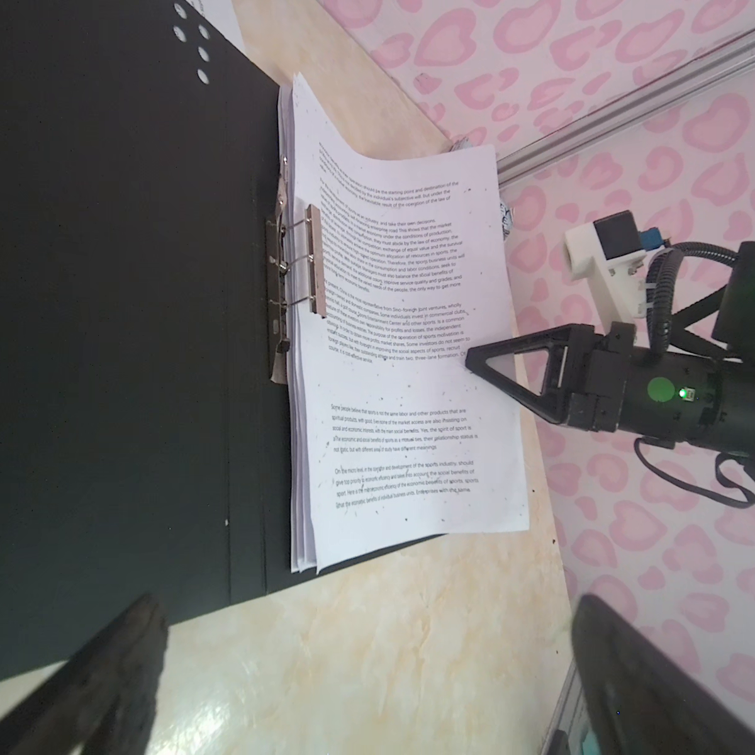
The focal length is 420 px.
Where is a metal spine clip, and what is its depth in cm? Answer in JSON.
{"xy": [277, 229], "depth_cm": 26.4}
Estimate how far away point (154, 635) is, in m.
0.09
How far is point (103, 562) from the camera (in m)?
0.16
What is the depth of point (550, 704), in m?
0.50
